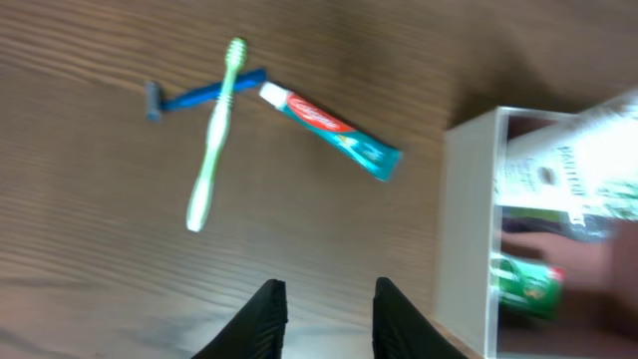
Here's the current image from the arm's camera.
Input: Give the along-axis distance from the fingertip plane to the lime-green toothbrush located at (235, 55). Roughly is fine.
Output: 0.27 meters
Input: Give the along-axis distance from the fingertip plane to the green soap carton located at (525, 279). Roughly is fine.
Output: 0.16 meters
Input: Give the lateral move that would center the gripper on the green soap carton located at (525, 279). Roughly is fine.
Output: right by 0.19 meters
Input: how much do i slide the jaws over and up or down so they're lined up on the lime-green toothbrush located at (235, 55)
Roughly is fine.
Output: left by 0.09 meters, up by 0.04 meters
